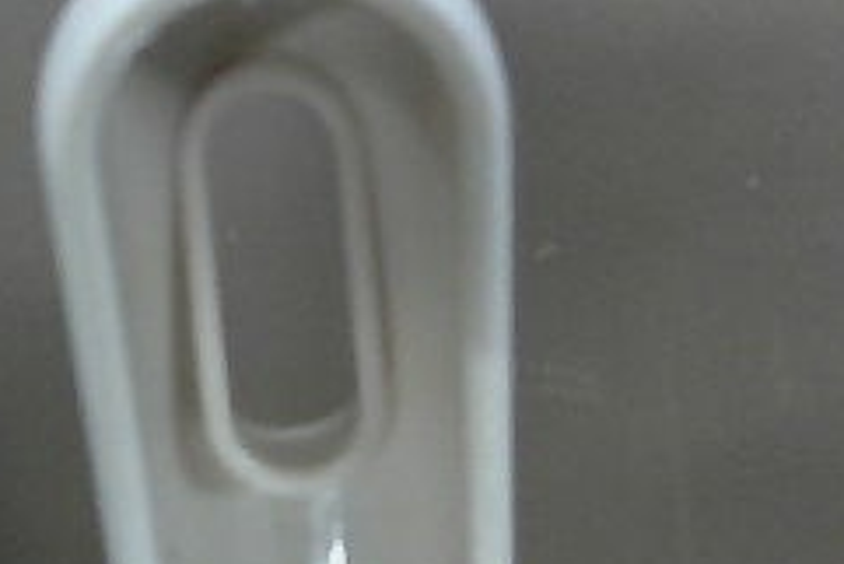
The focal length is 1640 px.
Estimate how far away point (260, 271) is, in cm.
20.7
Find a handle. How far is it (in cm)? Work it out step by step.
Location: (274, 54)
Endpoints: (94, 476), (504, 473)
Apparent span = sqrt((504 - 94)**2 + (476 - 473)**2) = 410 px
Physical span ~ 5.2 cm
Depth = focal length * physical span / apparent span = 1640 * 5.2 / 410 = 20.8 cm
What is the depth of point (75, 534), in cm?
21.2
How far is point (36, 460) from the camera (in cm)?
21.0
